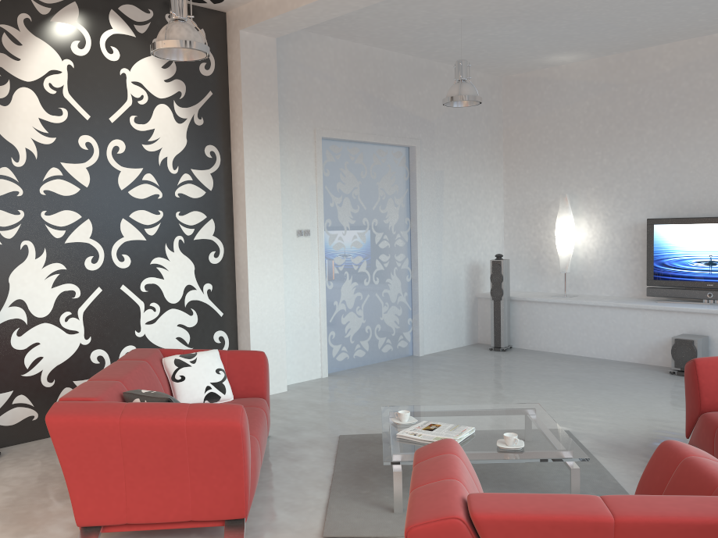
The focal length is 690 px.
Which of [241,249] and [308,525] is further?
[241,249]

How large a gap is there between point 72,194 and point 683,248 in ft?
19.9

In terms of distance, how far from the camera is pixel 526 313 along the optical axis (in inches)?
333

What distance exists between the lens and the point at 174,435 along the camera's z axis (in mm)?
3297

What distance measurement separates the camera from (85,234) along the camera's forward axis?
5.45 m

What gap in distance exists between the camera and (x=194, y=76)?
19.9 ft

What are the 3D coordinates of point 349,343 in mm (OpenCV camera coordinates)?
(-102, 811, 7558)

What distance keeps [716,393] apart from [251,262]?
12.7ft

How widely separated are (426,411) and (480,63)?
17.1 ft

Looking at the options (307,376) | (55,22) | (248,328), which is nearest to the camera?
(55,22)

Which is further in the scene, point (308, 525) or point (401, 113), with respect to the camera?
point (401, 113)

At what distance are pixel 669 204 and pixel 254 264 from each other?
4.71 meters

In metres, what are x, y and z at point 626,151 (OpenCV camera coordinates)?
(3.13, -1.38, 8.05)

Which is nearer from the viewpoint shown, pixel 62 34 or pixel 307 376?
pixel 62 34

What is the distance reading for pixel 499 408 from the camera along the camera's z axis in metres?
4.68

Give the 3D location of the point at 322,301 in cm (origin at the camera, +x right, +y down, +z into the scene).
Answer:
(-38, 34, 712)

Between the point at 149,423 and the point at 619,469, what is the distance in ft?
9.35

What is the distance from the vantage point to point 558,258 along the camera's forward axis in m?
8.78

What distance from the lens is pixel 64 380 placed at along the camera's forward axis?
536 cm

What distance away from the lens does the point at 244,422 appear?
337cm

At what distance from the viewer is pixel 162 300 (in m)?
5.92

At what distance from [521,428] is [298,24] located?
12.7ft

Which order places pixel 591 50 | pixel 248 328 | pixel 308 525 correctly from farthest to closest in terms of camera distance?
pixel 591 50, pixel 248 328, pixel 308 525
